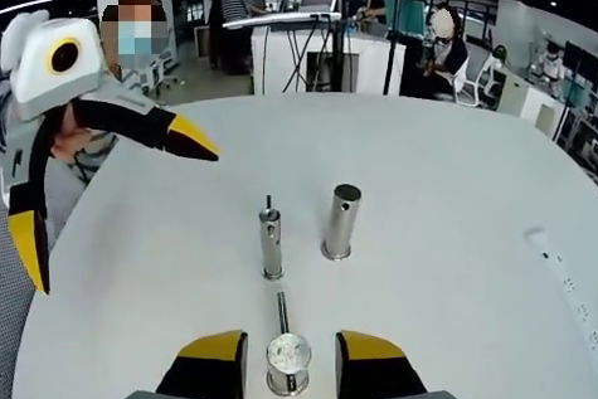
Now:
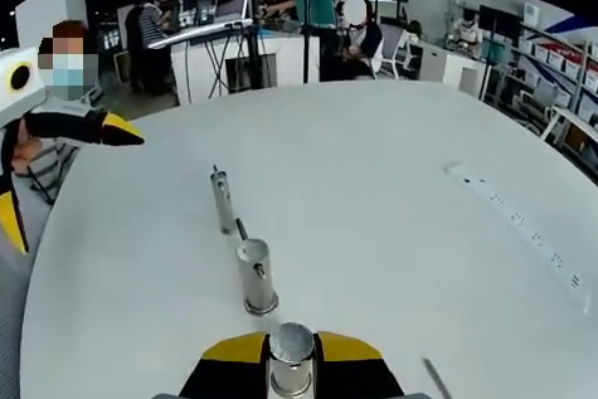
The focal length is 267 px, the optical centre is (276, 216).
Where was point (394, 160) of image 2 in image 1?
[478, 214]
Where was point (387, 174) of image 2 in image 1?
[468, 231]
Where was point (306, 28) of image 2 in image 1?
[393, 34]
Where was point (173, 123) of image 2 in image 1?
[242, 113]
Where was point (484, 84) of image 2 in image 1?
[559, 126]
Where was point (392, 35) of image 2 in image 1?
[477, 57]
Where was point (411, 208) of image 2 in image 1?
[485, 283]
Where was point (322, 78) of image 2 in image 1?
[403, 91]
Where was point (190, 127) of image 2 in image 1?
[257, 123]
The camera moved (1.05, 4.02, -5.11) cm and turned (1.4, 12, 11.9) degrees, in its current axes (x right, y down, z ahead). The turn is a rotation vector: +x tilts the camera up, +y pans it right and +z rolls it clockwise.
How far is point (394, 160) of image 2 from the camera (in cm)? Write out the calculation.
Match in image 1: (478, 214)
Lens distortion: too large to triangulate
Estimated depth ~ 35.1 cm
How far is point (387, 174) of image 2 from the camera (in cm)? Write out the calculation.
Match in image 1: (468, 231)
Lens distortion: too large to triangulate
Estimated depth ~ 32.5 cm
